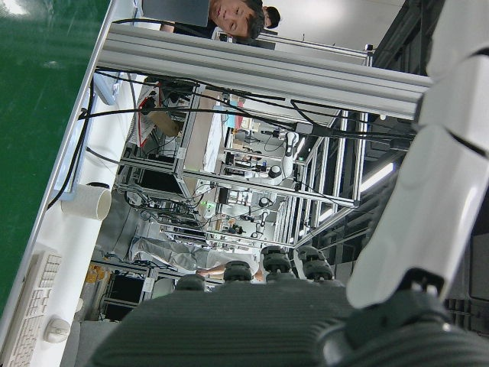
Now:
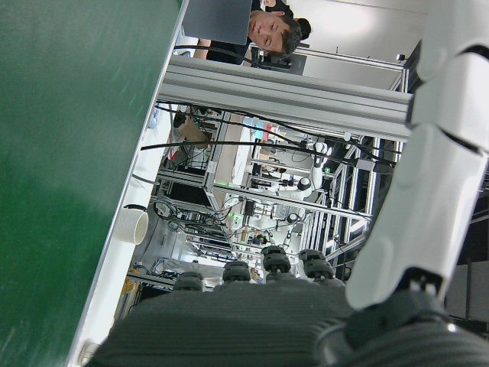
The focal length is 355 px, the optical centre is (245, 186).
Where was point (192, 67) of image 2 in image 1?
[142, 37]
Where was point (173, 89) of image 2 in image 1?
[125, 58]
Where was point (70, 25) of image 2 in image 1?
out of view
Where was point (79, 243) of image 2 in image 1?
[18, 177]
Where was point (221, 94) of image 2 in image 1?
[170, 62]
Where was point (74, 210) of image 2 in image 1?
[10, 144]
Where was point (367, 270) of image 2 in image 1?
moved
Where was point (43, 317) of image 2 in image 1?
out of view
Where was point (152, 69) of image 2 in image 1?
[90, 26]
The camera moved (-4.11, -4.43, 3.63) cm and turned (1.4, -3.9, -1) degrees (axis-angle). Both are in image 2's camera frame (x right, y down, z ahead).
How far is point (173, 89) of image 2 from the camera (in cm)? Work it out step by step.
Match in image 1: (125, 58)
Lens distortion: small
Corrected for the turn = (125, 58) rotated by (-1.4, 3.9, 1) degrees = (154, 68)
Parallax in y = 68 - 89 = -21 px
Pixels from centre = 68 - 186 = -118 px
Depth = (focal length * move down - pixels from centre * move ahead) / parallax = (355 * (-4.43) - (-118) * 3.63) / (-21) = (-1572.65 - (-428.34)) / (-21) = -1144.31 / (-21) = 54.5 cm
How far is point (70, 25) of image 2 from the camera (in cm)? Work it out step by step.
Match in image 1: out of view, so can't triangulate
Depth: about 19.4 cm
